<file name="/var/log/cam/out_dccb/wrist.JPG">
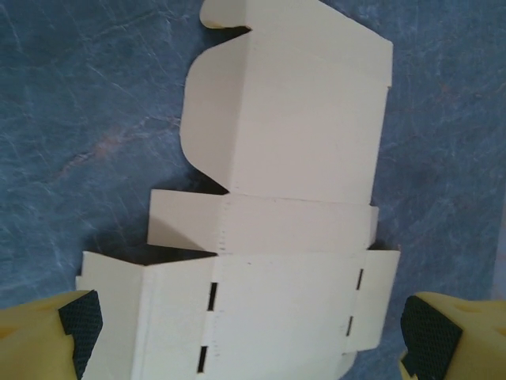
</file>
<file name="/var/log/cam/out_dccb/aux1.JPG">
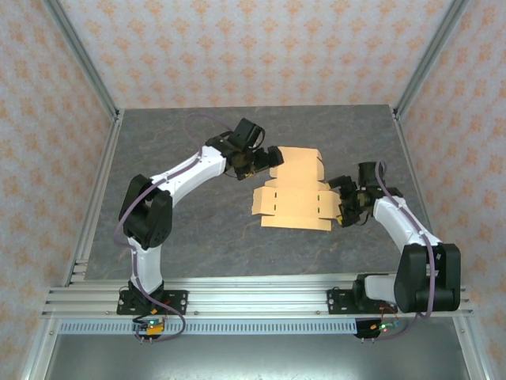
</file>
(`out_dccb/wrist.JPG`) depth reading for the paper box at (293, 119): 21.5 cm.
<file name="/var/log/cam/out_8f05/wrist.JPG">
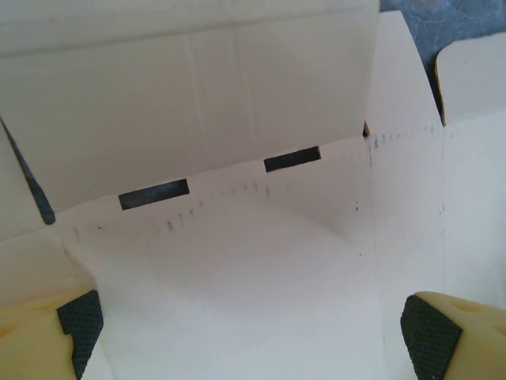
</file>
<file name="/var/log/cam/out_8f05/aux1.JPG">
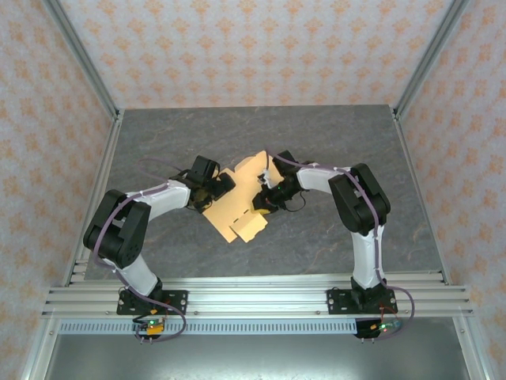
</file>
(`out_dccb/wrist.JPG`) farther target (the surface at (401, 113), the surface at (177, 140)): The surface at (401, 113).
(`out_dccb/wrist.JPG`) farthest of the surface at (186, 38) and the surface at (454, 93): The surface at (454, 93).
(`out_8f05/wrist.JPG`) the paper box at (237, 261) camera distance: 11.4 cm.
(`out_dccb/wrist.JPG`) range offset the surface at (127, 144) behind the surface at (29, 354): 12.1 cm.
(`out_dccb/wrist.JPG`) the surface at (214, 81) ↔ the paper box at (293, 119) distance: 5.9 cm.
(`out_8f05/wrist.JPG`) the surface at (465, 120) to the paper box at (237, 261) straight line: 13.4 cm.
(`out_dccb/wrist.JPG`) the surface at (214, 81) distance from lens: 19.7 cm.
